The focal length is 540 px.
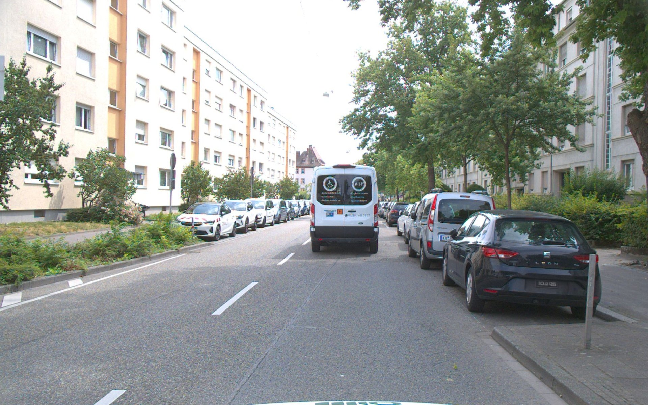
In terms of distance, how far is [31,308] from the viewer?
25.6 feet

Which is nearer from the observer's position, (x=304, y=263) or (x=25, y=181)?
(x=304, y=263)

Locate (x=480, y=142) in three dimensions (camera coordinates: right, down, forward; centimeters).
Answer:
(735, -261, 2647)

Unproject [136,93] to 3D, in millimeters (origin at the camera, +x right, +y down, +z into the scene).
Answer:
(-12188, -6336, 34472)

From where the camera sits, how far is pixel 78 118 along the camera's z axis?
29.2 m

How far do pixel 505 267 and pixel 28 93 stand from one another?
15430mm

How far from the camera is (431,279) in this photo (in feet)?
35.2

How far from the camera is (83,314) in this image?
721 centimetres

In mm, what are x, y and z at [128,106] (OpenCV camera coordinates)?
(-12311, -5424, 33463)

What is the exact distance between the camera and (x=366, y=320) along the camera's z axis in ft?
22.2

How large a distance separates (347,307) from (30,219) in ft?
72.5

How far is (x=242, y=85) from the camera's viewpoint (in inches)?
2610

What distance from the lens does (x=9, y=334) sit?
20.2ft

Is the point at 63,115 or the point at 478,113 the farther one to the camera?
the point at 63,115

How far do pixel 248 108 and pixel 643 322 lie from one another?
66.6 meters

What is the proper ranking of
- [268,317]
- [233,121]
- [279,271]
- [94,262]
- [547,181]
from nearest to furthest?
[268,317] → [279,271] → [94,262] → [547,181] → [233,121]

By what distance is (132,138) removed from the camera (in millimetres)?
33989

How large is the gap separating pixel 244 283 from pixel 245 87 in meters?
60.6

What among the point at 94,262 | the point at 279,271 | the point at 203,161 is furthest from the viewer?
the point at 203,161

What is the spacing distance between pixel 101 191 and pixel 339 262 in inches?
746

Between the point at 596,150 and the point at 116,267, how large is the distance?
3191 cm

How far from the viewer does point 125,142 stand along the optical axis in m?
33.2

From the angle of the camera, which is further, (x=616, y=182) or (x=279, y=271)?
(x=616, y=182)
